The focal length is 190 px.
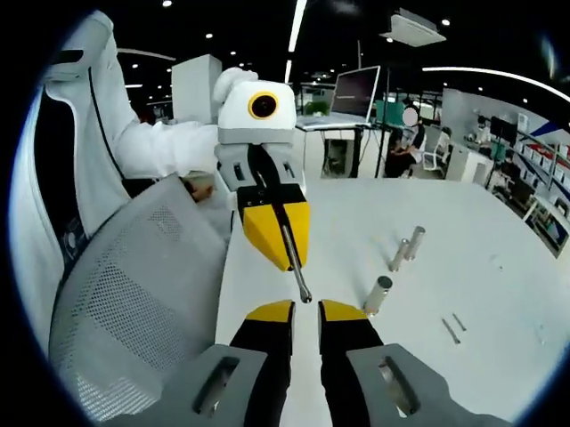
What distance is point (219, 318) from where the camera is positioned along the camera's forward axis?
0.701 feet

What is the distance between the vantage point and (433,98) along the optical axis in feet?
11.10

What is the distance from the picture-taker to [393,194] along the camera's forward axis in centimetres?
51.7

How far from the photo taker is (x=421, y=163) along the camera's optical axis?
1921mm

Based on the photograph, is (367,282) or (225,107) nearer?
(225,107)

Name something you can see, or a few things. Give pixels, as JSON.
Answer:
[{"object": "mesh office chair", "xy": [134, 286]}, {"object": "cotter pin", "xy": [302, 286]}]

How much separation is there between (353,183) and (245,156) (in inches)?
18.30

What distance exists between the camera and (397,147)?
2041mm

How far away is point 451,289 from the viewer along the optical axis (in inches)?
8.92

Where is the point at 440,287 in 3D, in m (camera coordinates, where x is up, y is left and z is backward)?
(-0.118, -0.242, -0.235)

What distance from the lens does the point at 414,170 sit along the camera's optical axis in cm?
223.1

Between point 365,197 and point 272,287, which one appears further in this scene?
point 365,197

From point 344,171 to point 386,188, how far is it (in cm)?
220.6

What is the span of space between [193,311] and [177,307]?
0.03 metres

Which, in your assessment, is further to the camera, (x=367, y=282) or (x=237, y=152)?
(x=367, y=282)

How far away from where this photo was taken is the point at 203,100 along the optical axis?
3229mm

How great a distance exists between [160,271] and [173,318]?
6.5cm

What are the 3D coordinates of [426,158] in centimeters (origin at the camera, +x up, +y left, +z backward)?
(75.2, -165.0, -192.1)
